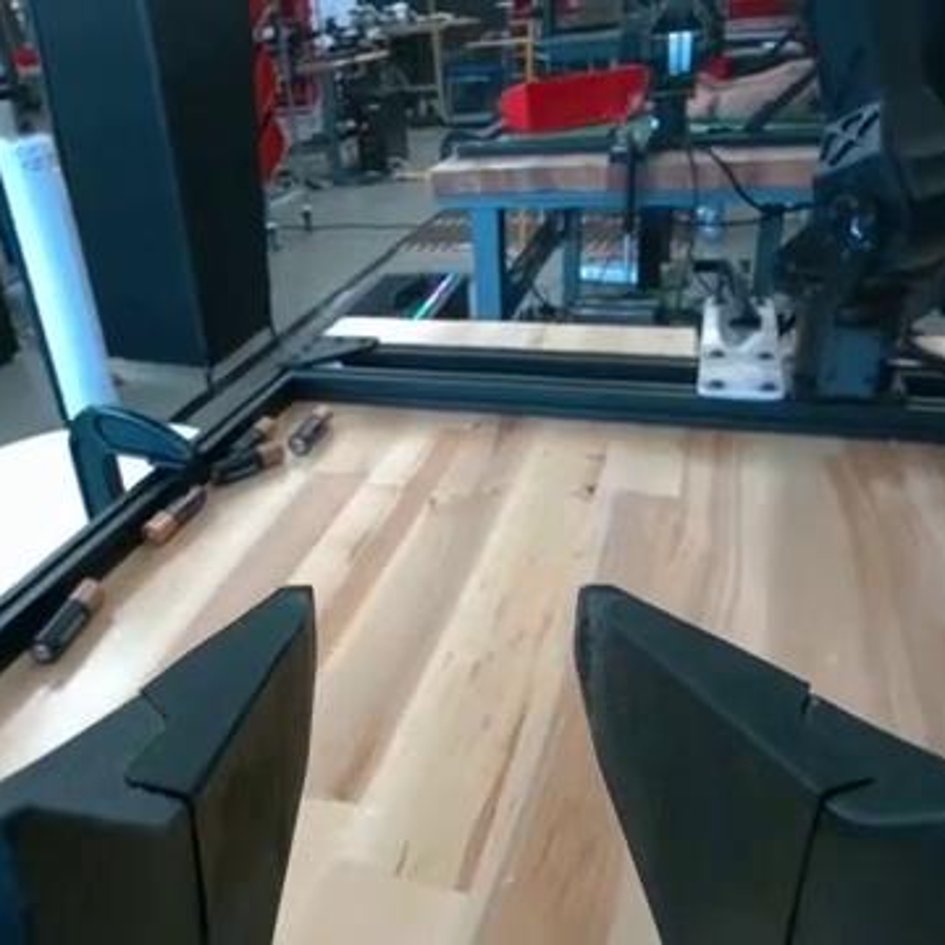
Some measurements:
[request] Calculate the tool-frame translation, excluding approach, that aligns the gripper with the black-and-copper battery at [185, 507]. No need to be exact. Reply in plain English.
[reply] To center the black-and-copper battery at [185, 507] on the tool axis, the gripper moves 12 cm to the left and 12 cm down.
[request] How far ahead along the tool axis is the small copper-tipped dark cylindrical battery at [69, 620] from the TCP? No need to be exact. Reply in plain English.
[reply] The approach depth from the fingertips to the small copper-tipped dark cylindrical battery at [69, 620] is about 25 cm.
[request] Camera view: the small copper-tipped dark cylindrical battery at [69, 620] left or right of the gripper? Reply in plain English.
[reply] To grasp the small copper-tipped dark cylindrical battery at [69, 620], the jaws have to slide left.
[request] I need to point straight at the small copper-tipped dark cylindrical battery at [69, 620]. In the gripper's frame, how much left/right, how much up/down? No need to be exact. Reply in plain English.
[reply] In the end effector's frame, pointing the fingers straight at the small copper-tipped dark cylindrical battery at [69, 620] calls for a shift of 16 cm to the left and 14 cm down.
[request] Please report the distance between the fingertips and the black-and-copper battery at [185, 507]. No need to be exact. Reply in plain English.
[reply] The gap between the jaw tips and the black-and-copper battery at [185, 507] is about 39 cm.
